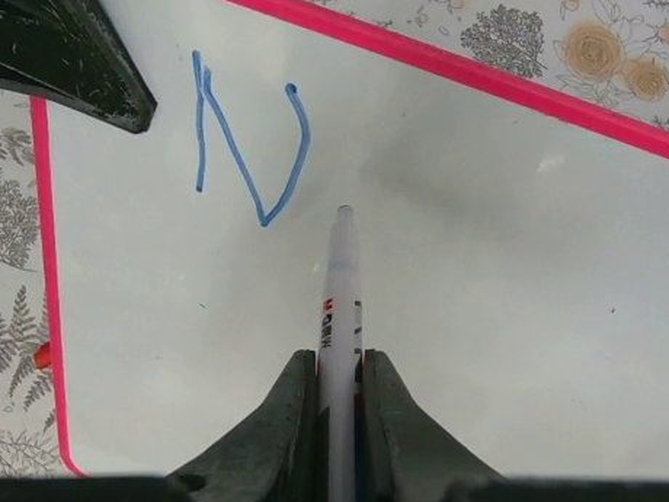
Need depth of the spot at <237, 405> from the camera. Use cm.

28 centimetres

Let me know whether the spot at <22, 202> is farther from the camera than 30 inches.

nope

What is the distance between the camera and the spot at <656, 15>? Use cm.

43 centimetres

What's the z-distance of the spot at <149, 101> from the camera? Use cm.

20 centimetres

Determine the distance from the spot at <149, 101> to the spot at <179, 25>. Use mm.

26 millimetres

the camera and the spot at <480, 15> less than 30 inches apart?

yep

